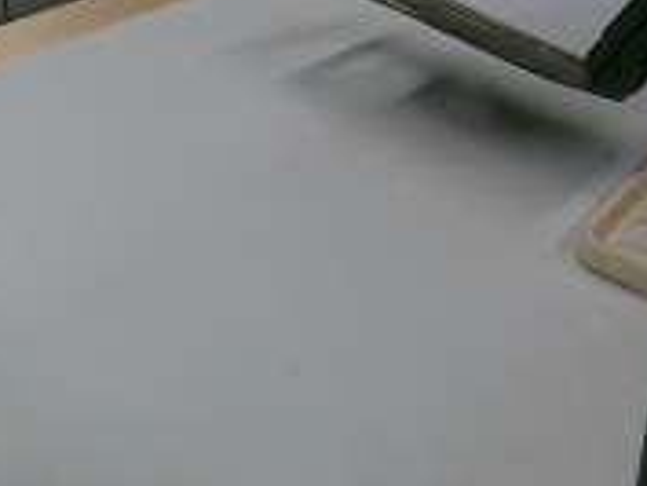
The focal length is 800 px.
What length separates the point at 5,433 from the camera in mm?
226

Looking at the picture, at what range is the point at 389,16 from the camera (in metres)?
0.521

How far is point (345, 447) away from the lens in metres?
0.236

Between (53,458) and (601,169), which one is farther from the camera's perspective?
(601,169)

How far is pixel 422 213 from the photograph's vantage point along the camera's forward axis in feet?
1.122

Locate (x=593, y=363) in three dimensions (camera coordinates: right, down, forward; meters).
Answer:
(0.090, 0.041, 0.276)

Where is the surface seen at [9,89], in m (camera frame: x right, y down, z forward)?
(-0.166, -0.081, 0.412)

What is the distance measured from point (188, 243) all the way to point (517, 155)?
16.6 cm

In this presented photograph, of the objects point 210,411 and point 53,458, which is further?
point 210,411

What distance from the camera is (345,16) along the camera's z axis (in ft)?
1.700

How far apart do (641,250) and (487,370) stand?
101 millimetres

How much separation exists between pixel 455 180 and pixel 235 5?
235 mm

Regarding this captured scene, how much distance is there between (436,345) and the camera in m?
0.277

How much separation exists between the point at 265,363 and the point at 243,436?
33 millimetres

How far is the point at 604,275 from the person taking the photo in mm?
317

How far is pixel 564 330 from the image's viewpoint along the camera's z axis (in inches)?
11.36

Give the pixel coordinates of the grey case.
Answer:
(440, 5)

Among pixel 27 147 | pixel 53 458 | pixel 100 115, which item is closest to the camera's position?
pixel 53 458
